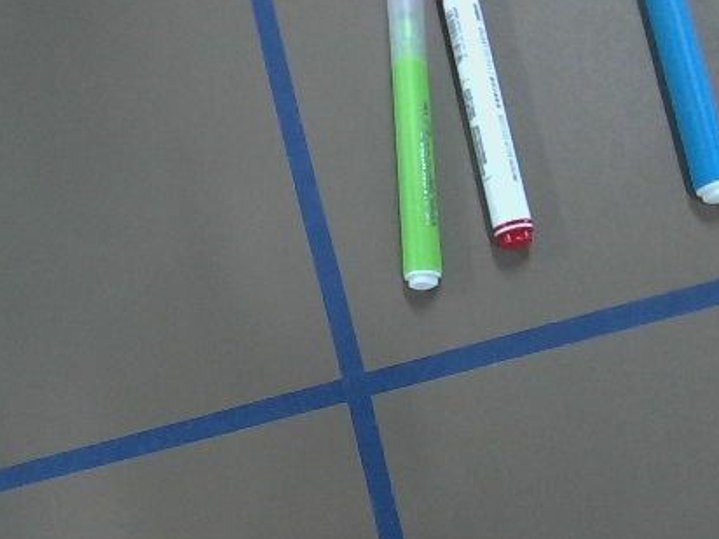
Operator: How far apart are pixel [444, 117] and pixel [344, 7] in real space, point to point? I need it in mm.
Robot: approx 71 mm
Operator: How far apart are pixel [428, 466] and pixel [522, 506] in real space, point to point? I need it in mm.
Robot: approx 40 mm
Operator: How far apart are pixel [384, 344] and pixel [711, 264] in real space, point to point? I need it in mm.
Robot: approx 134 mm
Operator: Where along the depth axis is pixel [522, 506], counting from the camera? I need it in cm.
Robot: 31.5 cm.
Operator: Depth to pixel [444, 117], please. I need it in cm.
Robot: I'd estimate 35.7 cm.
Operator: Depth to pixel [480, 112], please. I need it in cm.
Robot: Close to 34.3 cm.
